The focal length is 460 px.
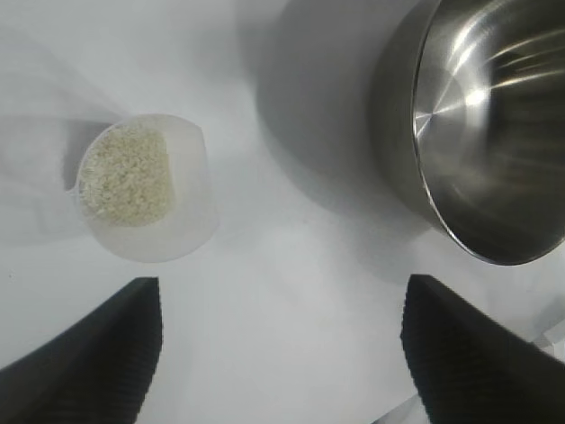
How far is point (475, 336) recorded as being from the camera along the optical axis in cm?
8.9

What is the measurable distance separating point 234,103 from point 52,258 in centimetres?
15.3

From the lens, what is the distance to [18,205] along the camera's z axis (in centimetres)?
27.2

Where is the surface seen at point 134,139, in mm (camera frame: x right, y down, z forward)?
(-93, -46, 292)

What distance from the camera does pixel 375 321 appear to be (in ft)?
1.358

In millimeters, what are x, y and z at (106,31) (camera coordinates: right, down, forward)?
(-106, -109, 281)

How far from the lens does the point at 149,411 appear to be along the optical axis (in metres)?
0.327

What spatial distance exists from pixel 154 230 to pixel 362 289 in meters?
0.187

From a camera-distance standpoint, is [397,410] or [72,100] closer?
[72,100]

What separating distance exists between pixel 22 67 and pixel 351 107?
0.226 meters

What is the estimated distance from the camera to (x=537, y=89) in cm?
36.8

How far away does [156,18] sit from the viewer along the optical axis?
29.4 centimetres

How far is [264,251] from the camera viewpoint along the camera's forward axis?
1.156ft

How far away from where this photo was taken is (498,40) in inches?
14.49

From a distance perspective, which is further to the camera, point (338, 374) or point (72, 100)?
point (338, 374)

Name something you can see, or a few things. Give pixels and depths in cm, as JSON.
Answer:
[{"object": "rice", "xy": [130, 173], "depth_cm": 29.0}]

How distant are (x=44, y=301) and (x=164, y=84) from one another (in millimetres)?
153
